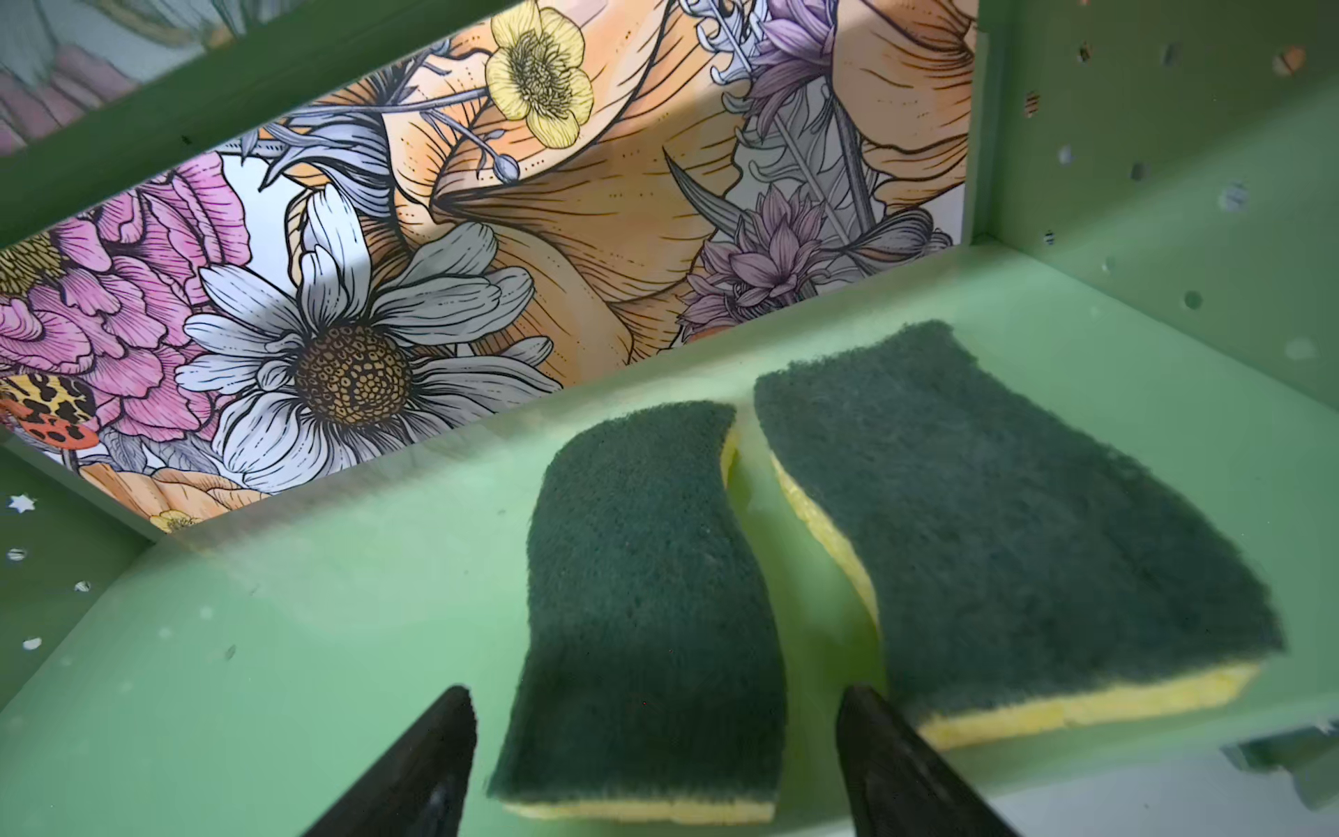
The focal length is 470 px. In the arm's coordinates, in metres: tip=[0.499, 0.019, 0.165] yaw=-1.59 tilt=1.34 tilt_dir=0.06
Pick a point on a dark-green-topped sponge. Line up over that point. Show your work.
Dark-green-topped sponge: at (648, 710)
Going straight down, the gripper lands at: (660, 724)
Offset right in the image ≈ -0.002 m
Offset up in the image ≈ 0.002 m
Image right, in the arm's axes = (cos(yaw), sin(yaw)) = (cos(-1.59), sin(-1.59)) = (-0.019, -1.000)
Image up, in the arm's axes = (-sin(yaw), cos(yaw)) = (1.000, -0.019)
Move = offset right × image right + offset up × image up = -0.002 × (-0.019, -1.000) + 0.002 × (1.000, -0.019) = (0.002, 0.002) m
New position = tip + move = (0.499, 0.019) + (0.002, 0.002) = (0.501, 0.021) m
Distance to move = √(0.002² + 0.002²) = 0.003 m
Lined up before the move (within 0.02 m)? 0.003 < 0.02, so yes
